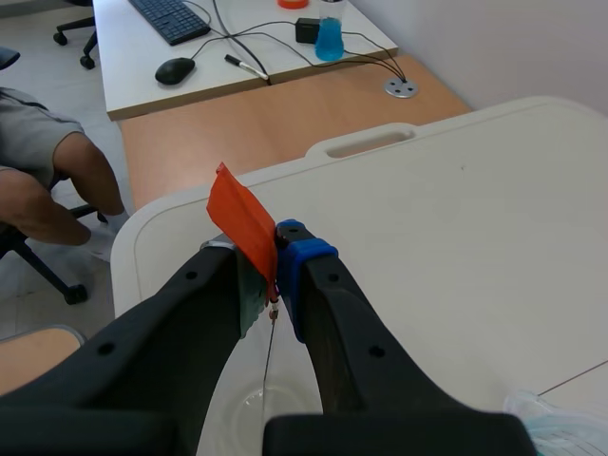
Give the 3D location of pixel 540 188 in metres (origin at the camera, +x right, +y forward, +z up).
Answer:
(0.222, 0.354, 0.036)

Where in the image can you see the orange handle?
[241, 218]

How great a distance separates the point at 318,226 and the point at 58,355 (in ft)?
1.33

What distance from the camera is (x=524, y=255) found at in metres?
0.31

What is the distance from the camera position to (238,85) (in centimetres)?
81.8

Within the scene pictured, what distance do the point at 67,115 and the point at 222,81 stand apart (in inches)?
56.33

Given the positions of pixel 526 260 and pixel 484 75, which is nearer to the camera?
pixel 526 260

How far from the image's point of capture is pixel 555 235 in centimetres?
32.3

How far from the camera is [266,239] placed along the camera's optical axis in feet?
0.38

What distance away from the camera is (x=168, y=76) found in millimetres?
797

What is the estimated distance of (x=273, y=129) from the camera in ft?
2.41

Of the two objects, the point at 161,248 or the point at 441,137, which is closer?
the point at 161,248

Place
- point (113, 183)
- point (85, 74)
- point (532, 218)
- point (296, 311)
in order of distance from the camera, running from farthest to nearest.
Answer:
1. point (85, 74)
2. point (113, 183)
3. point (532, 218)
4. point (296, 311)

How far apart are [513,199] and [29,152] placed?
3.581ft

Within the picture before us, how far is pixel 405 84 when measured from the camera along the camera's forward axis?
827 millimetres

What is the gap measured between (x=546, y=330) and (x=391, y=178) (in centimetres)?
18.0

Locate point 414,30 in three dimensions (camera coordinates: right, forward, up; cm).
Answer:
(24.9, 87.1, 46.1)

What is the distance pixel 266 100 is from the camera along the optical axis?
0.79m
